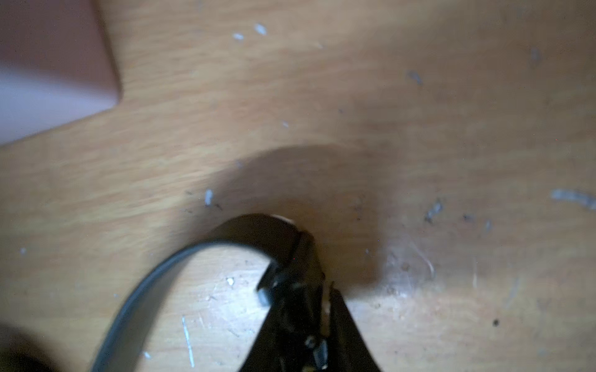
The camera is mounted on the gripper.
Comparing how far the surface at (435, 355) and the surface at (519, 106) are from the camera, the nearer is the surface at (519, 106).
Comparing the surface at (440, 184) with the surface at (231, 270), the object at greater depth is the surface at (231, 270).
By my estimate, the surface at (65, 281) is 5.2 inches from the camera.
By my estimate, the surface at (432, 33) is 3.3 inches from the camera.
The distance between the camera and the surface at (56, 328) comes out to 5.5 inches.
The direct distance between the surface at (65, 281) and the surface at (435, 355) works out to 8.7 inches.
